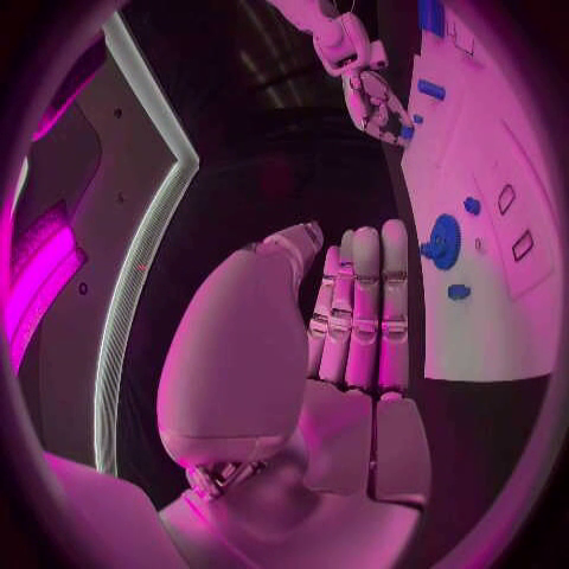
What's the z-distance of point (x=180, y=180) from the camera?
115.8 cm
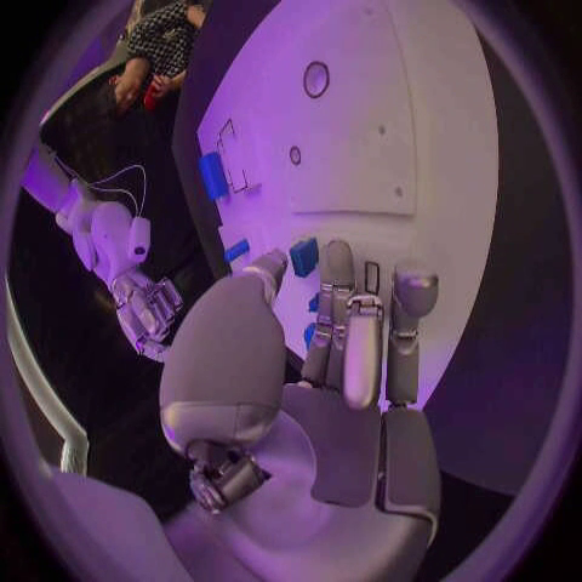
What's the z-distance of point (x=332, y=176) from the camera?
10.7 cm
